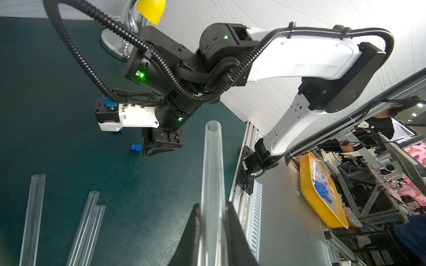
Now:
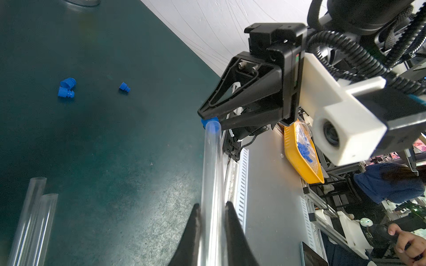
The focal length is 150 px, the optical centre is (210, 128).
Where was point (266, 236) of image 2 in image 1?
out of view
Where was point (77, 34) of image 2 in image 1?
[128, 84]
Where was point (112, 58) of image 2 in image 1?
hidden
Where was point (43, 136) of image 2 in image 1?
[100, 160]
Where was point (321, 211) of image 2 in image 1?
[348, 262]
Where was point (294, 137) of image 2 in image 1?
[309, 174]
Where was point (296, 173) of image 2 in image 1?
[315, 214]
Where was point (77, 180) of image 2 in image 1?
[118, 197]
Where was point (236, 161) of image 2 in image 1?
[249, 195]
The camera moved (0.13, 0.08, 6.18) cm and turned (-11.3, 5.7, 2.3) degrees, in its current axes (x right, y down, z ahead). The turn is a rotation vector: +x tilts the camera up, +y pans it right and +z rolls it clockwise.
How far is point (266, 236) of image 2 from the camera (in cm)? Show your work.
Match in image 1: out of view, so can't triangulate
Estimated depth ≈ 42.6 cm
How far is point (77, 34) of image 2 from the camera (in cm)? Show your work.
Match in image 1: (128, 84)
Lens distortion: small, but non-square pixels can throw off triangulation
Estimated depth ≈ 34.6 cm
